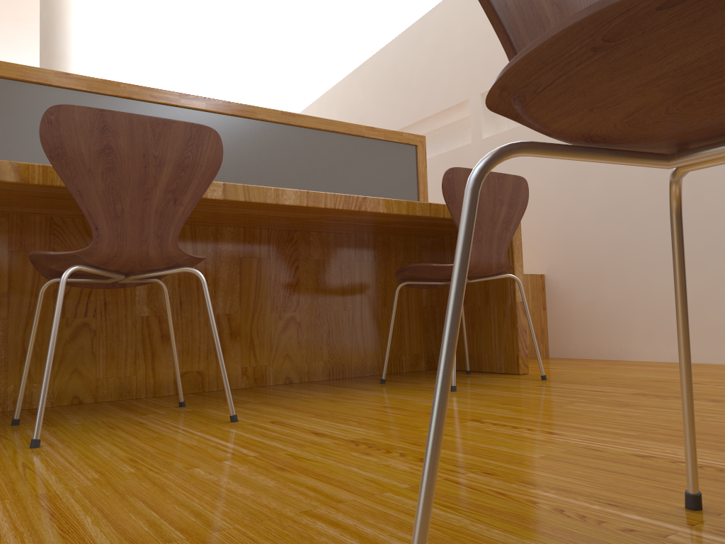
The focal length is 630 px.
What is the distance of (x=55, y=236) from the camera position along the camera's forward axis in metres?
1.87

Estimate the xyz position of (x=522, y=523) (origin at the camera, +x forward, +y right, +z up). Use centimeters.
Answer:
(67, 17, -27)

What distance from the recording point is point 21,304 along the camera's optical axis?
5.91 ft

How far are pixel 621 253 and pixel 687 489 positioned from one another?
2272 mm

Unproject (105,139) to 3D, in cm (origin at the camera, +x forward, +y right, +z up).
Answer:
(132, -54, 28)

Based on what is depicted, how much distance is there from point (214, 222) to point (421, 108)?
2265mm

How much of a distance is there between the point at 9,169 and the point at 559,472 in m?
1.30

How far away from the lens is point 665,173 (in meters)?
2.64

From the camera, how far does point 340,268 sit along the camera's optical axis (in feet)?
7.95

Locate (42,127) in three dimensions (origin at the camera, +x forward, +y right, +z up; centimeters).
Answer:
(127, -65, 29)

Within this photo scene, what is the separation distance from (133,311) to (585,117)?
178 cm

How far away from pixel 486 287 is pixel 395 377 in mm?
496

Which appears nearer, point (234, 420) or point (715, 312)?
point (234, 420)

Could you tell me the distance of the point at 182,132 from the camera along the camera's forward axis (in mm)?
1418

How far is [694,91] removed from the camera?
39 cm

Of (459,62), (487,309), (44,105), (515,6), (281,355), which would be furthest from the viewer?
(459,62)

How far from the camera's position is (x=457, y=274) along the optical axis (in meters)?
0.49

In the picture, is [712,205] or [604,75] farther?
[712,205]

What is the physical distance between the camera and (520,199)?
6.95 feet

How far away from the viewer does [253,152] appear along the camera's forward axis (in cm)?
231

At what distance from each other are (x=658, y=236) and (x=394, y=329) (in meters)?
1.20

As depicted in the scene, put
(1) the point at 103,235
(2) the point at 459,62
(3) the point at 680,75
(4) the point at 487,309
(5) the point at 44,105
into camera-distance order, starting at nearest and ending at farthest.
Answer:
(3) the point at 680,75
(1) the point at 103,235
(5) the point at 44,105
(4) the point at 487,309
(2) the point at 459,62

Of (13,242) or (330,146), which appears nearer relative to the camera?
(13,242)
